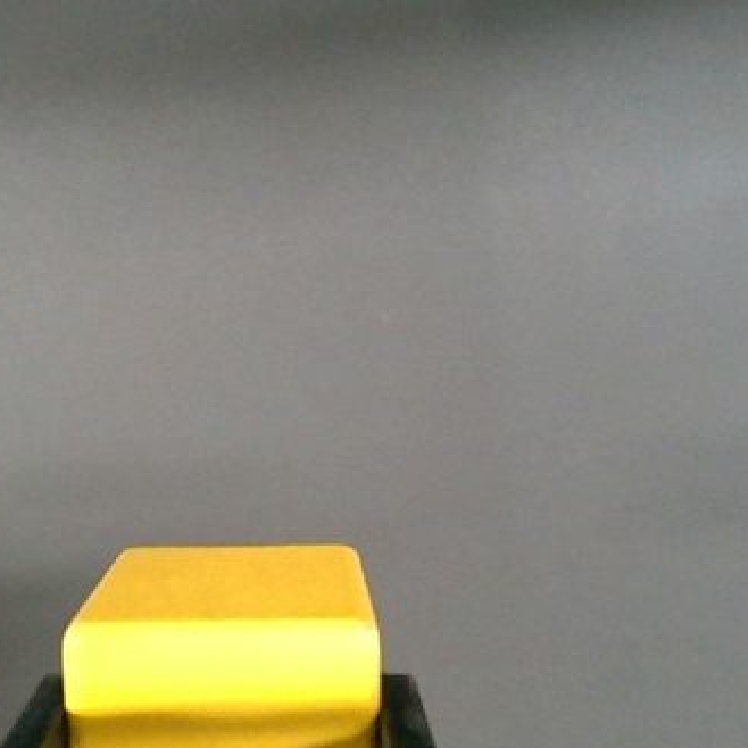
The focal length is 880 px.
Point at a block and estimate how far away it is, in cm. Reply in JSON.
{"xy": [223, 667], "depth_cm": 13.7}
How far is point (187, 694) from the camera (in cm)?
13.7
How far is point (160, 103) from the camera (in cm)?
50.0
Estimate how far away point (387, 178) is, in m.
0.50
